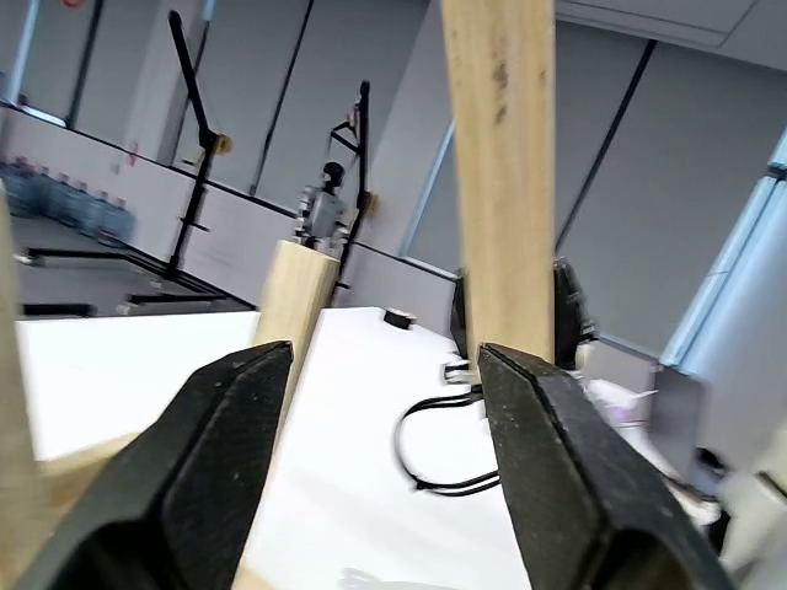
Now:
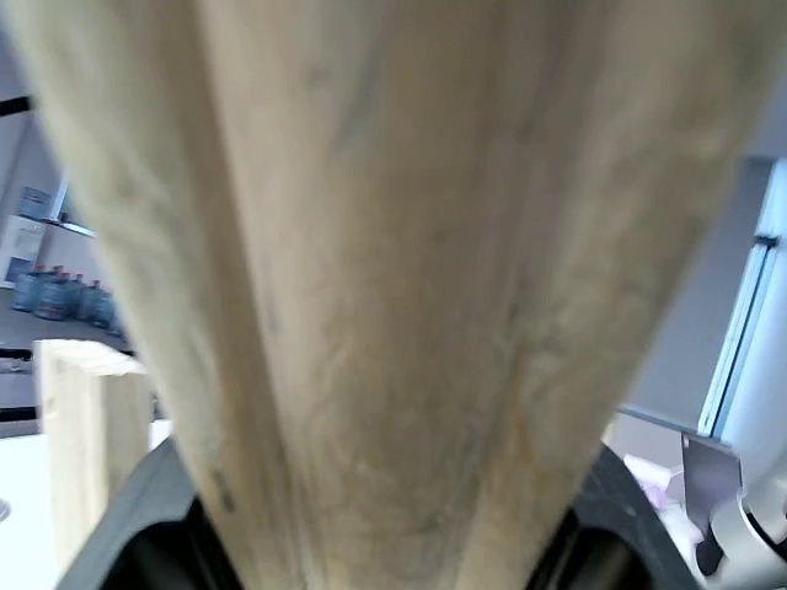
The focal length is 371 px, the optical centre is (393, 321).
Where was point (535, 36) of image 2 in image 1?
out of view
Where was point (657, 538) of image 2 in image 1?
on the gripper
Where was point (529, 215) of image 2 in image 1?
out of view
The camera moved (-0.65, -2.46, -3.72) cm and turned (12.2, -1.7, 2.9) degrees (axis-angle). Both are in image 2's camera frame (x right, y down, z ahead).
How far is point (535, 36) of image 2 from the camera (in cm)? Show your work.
Same point in image 1: out of view, so can't triangulate
Depth ≈ 3.3 cm
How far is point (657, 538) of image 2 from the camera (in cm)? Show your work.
Same point in image 1: it moves with the camera, so can't triangulate
Depth ≈ 4.9 cm
